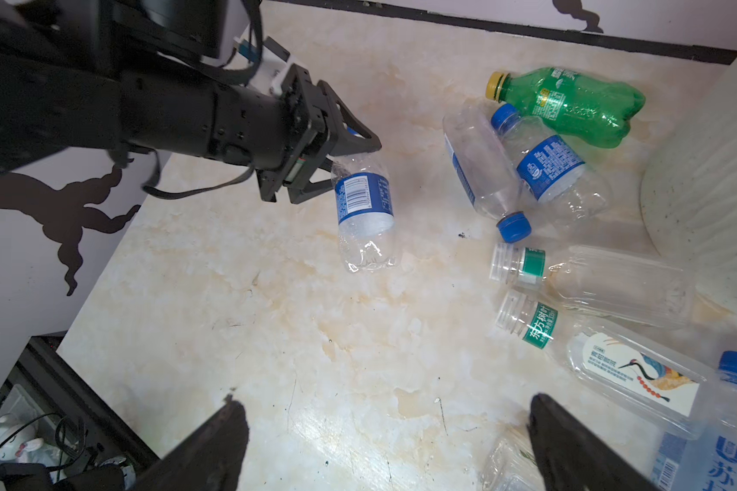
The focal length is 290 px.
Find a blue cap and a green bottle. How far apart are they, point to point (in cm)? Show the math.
Blue cap: pixel (513, 227), depth ≈ 31.2 cm
Green bottle: pixel (587, 109), depth ≈ 31.3 cm
Offset across the image ≈ 14.5 cm
Depth offset = 31.3 - 31.2 = 0.1 cm
Distance = √(offset across the image² + depth offset²) = √(14.5² + 0.1²) = 14.5 cm
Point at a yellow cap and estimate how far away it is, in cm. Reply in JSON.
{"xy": [495, 81], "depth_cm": 36.1}
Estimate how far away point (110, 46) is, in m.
0.15
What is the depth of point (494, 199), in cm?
31.7
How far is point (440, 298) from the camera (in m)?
0.35
